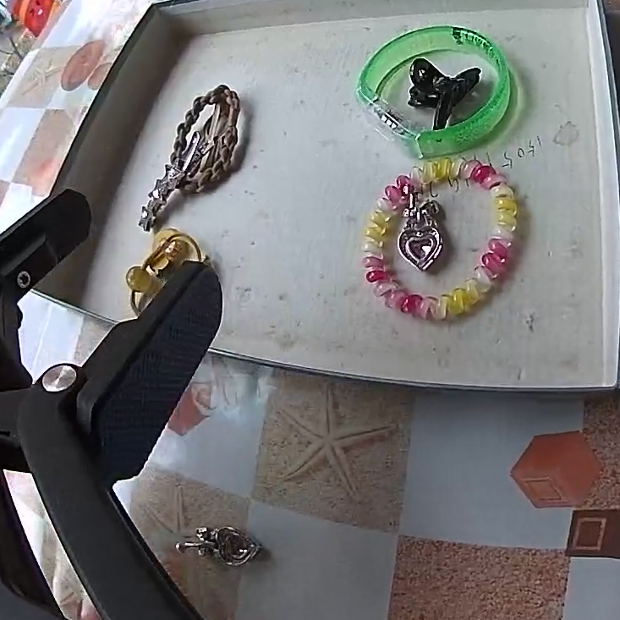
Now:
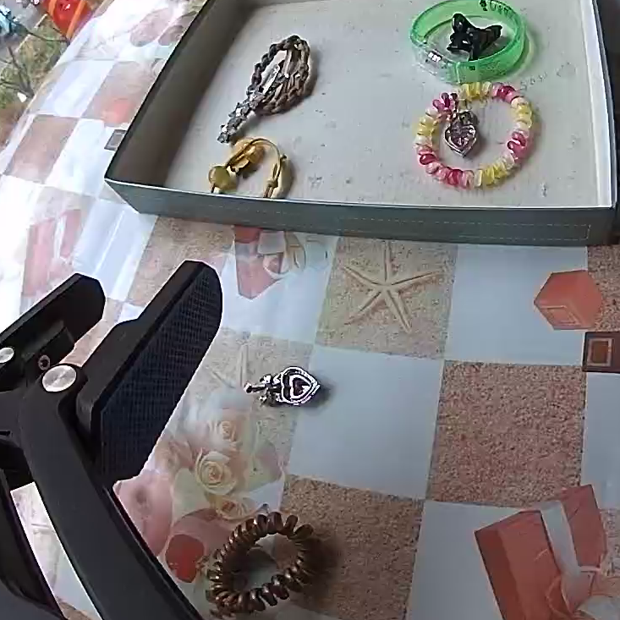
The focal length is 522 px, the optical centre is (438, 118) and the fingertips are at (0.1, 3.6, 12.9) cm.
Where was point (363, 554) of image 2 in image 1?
out of view
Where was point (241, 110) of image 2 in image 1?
[160, 190]
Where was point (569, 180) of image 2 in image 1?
[565, 306]
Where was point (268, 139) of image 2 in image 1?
[189, 233]
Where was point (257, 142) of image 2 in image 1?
[177, 237]
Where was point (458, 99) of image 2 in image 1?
[420, 184]
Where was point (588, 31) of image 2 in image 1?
[596, 71]
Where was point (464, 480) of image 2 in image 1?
out of view
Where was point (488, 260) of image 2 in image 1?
[454, 416]
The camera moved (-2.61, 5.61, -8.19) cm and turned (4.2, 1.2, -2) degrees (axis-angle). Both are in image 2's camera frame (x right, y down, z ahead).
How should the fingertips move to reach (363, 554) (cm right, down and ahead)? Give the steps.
Same point in image 1: out of view, so can't triangulate
Depth ≈ 16.0 cm
Right of the camera ≈ -3.2 cm
Down from the camera ≈ 18.3 cm
From the fingertips = (right, down, depth) − fingertips = (-3.2, 18.3, 16.0) − (0.1, 3.6, 12.9) = (-3.3, 14.7, 3.1) cm
Would the fingertips close on that exact spot? no
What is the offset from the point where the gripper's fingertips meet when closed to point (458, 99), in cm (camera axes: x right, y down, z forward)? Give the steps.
Same point in image 1: (420, 184)
Lens distortion: small
Corrected for the turn = (420, 184) rotated by (-4.2, -1.2, 2) degrees = (406, 223)
Disparity in y = 223 − 99 = 124 px
Pixels from centre = 223 − 118 = 105 px
Depth = (focal length × move down − pixels from centre × move ahead) ÷ disparity = (522 × 5.61 − 105 × (-8.19)) ÷ 124 = (2928.42 − (-859.95)) ÷ 124 = 3788.37 ÷ 124 = 30.6 cm
Right of the camera = (x − centre x) × depth ÷ focal length = (458 − 438) × 30.6 ÷ 522 = 1.2 cm
Down from the camera = (y − centre y) × depth ÷ focal length = (99 − 118) × 30.6 ÷ 522 = -1.1 cm
From the fingertips = (right, down, depth) − fingertips = (1.2, -1.1, 30.6) − (0.1, 3.6, 12.9) = (1.1, -4.7, 17.7) cm
Would the fingertips close on that exact spot? no
